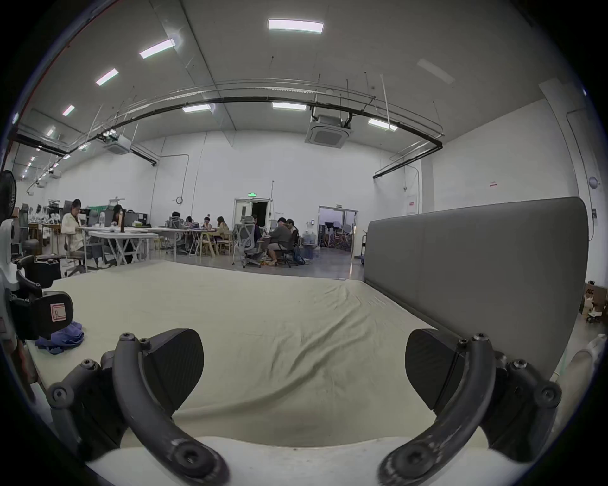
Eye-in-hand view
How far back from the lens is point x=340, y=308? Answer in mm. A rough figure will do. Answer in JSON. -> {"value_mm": 856}
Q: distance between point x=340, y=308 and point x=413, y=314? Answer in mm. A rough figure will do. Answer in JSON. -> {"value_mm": 384}
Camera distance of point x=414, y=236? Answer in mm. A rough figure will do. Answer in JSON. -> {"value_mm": 832}
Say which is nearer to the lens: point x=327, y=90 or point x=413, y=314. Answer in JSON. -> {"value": "point x=413, y=314"}
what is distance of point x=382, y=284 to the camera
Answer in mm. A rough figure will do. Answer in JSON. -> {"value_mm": 1124}
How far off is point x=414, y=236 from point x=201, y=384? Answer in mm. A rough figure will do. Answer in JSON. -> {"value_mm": 1046}
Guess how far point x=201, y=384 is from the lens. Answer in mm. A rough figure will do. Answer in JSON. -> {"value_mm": 274}
